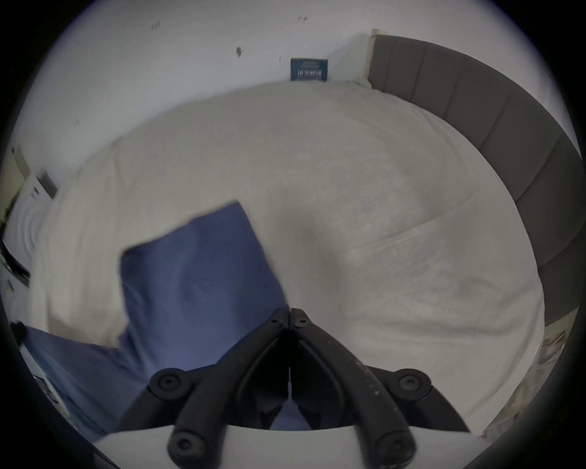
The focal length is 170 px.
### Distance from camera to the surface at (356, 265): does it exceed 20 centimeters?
nope

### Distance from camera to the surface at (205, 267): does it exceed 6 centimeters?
yep

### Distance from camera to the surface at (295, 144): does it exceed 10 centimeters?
yep

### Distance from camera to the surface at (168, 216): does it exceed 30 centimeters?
nope

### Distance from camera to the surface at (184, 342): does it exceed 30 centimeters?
nope

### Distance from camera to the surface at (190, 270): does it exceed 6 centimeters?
yep

